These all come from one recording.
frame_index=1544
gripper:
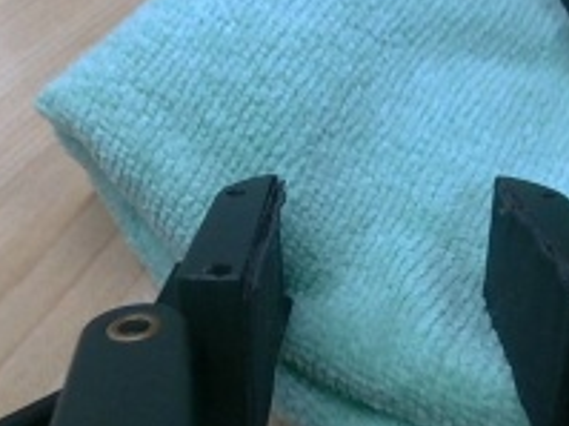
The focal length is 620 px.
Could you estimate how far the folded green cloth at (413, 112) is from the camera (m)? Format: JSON {"answer_m": 0.111}
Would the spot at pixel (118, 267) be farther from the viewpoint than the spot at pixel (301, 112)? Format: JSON {"answer": true}
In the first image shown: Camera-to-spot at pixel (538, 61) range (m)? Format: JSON {"answer_m": 0.128}
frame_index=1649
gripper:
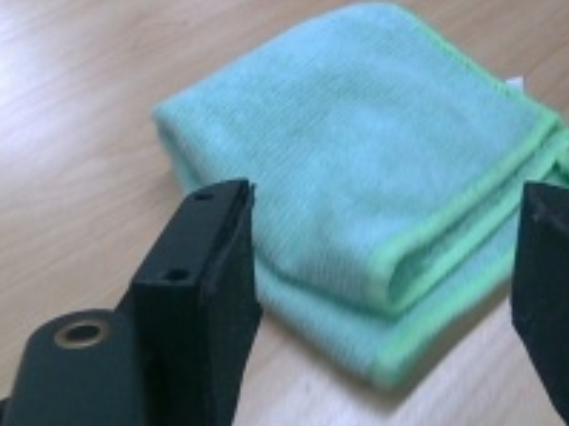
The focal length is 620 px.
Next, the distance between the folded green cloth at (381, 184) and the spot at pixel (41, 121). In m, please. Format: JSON {"answer_m": 0.154}
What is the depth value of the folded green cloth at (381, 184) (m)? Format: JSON {"answer_m": 0.197}
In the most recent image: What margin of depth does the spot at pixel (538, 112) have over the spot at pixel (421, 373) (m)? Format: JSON {"answer_m": 0.049}
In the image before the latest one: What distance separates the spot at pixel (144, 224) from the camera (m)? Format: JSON {"answer_m": 0.111}
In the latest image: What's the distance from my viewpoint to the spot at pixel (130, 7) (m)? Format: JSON {"answer_m": 0.328}
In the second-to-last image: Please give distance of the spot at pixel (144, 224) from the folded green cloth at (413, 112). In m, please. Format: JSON {"answer_m": 0.051}
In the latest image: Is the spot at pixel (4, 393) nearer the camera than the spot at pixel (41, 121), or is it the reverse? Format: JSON {"answer": "spot at pixel (4, 393)"}
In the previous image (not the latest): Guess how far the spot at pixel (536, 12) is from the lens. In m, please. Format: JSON {"answer_m": 0.135}
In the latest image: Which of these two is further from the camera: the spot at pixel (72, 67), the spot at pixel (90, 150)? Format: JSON {"answer": "spot at pixel (72, 67)"}
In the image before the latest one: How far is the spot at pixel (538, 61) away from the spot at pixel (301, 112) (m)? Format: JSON {"answer_m": 0.058}
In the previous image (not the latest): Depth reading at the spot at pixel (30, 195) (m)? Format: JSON {"answer_m": 0.145}
